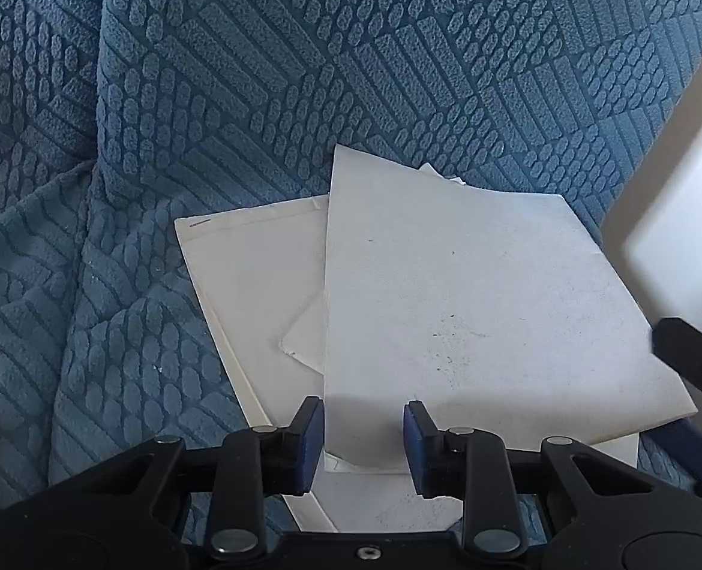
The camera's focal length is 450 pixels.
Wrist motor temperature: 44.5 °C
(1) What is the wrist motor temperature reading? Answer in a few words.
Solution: 44.5 °C
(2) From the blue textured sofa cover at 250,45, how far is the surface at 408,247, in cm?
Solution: 13.2 cm
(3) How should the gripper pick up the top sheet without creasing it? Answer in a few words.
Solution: Pinch one edge gently
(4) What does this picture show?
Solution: A black two-fingered gripper is positioned over a few overlapping off-white sheets of paper or card lying on a blue textured fabric.
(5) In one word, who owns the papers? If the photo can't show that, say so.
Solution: Unknown
